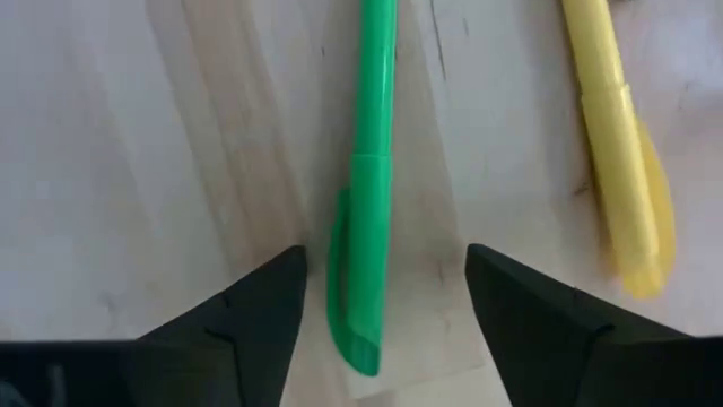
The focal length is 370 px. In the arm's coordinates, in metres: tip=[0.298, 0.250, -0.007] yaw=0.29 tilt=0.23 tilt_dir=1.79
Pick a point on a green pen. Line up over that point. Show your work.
Green pen: pixel (369, 180)
Where the gripper would land: (395, 263)
Error right in the picture ≈ -0.009 m
Error up in the picture ≈ 0.027 m
Picture right, in the arm's axes = (cos(yaw), sin(yaw)) = (cos(0.29), sin(0.29)) = (0.958, 0.286)
Picture up, in the arm's axes = (-sin(yaw), cos(yaw)) = (-0.286, 0.958)
Move = error right × picture right + error up × picture up = -0.009 × (0.958, 0.286) + 0.027 × (-0.286, 0.958) = (-0.016, 0.023) m
Goal = tip + move = (0.298, 0.250) + (-0.016, 0.023) = (0.282, 0.273) m
Distance to move = √((-0.016)² + 0.023²) = 0.028 m
Lined up before the move (within 0.02 m)? 0.028 ≥ 0.02, so no
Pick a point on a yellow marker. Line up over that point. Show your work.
Yellow marker: pixel (620, 170)
Where the gripper would land: (395, 263)
Error right in the picture ≈ 0.062 m
Error up in the picture ≈ 0.029 m
Picture right, in the arm's axes = (cos(yaw), sin(yaw)) = (cos(0.29), sin(0.29)) = (0.958, 0.286)
Picture up, in the arm's axes = (-sin(yaw), cos(yaw)) = (-0.286, 0.958)
Move = error right × picture right + error up × picture up = 0.062 × (0.958, 0.286) + 0.029 × (-0.286, 0.958) = (0.051, 0.046) m
Goal = tip + move = (0.298, 0.250) + (0.051, 0.046) = (0.349, 0.296) m
Distance to move = √(0.051² + 0.046²) = 0.069 m
Lined up before the move (within 0.02 m)? 0.069 ≥ 0.02, so no
